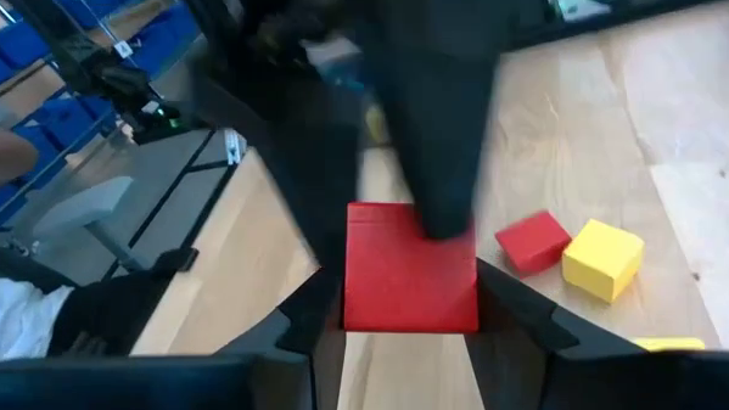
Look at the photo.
The distance from the camera to the point at (319, 80) is 143 mm.
Looking at the point at (560, 223) and the point at (261, 337), what sits nearer the lens is the point at (261, 337).
The 3D distance between the point at (10, 102) and the point at (611, 336) comes to 3827 mm.
The camera sees the point at (611, 336) at a depth of 63 mm.
In this photo, of the point at (413, 49) and the point at (10, 102), the more distant one is the point at (10, 102).
In camera coordinates, the point at (491, 50) has a depth of 81 mm.
